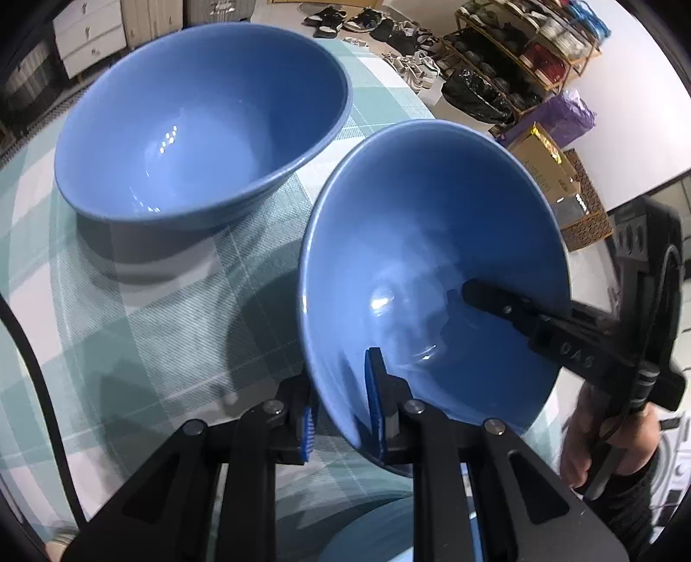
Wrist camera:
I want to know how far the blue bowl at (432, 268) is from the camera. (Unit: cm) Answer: 17.0 cm
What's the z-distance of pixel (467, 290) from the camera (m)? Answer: 0.169 m
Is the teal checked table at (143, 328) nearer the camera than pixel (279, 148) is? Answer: yep
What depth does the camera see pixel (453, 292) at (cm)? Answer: 17.4 cm
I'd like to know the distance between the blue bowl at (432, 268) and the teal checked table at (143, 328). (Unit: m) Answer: 0.196 m
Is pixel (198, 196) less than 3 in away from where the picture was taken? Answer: nope
